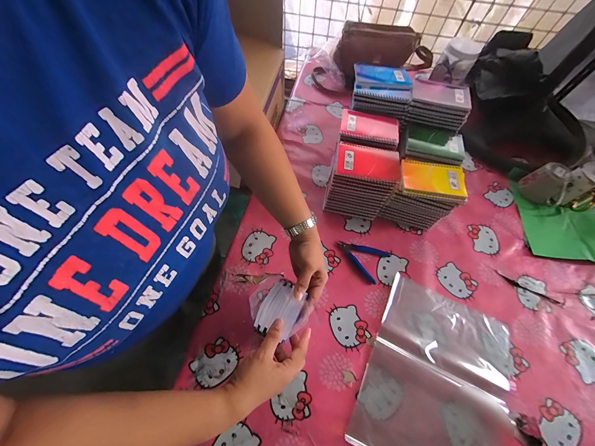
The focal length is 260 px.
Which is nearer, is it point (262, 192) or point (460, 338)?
point (262, 192)

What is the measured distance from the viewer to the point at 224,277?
56.9cm

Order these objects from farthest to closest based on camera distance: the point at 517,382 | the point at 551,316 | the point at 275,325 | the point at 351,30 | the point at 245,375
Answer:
1. the point at 351,30
2. the point at 551,316
3. the point at 517,382
4. the point at 275,325
5. the point at 245,375

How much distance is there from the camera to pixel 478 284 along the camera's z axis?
586 mm

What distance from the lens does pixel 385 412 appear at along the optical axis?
0.466 meters

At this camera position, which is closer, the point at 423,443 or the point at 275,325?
the point at 275,325

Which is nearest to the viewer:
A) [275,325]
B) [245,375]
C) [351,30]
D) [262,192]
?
[245,375]

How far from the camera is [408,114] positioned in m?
0.630

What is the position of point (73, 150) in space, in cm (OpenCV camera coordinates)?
(-14.1, -4.5, 16.2)

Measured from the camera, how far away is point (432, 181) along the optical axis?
54.6 cm

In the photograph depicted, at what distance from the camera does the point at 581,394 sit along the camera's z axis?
489 millimetres

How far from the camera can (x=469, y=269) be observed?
0.604 m

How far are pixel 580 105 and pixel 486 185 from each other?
74.6 cm

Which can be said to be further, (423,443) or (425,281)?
(425,281)

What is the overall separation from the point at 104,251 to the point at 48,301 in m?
0.042

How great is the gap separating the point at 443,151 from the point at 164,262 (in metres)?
0.629

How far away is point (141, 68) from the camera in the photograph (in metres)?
0.185

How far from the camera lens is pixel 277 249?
60.9cm

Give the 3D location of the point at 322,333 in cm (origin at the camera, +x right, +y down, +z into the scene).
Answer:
(5.1, 22.7, 52.9)

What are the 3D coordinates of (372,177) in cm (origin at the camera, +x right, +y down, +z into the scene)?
(15.4, -9.4, 53.2)

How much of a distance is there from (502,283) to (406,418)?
0.367 metres

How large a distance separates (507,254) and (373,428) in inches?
19.59

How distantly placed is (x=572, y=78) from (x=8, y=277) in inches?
55.65
